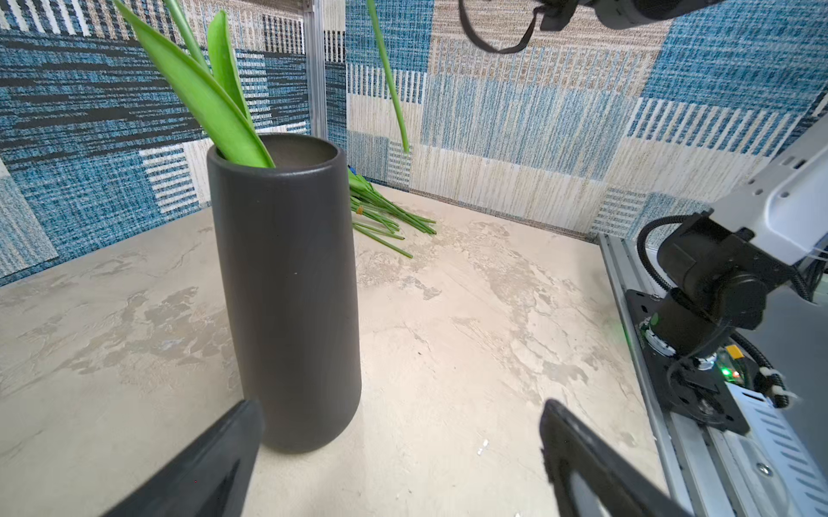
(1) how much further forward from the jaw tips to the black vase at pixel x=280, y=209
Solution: 7.0 centimeters
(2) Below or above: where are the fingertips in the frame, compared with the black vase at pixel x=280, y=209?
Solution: Below
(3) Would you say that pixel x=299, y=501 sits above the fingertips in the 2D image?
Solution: No
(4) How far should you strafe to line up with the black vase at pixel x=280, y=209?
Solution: Left by 5.4 centimeters
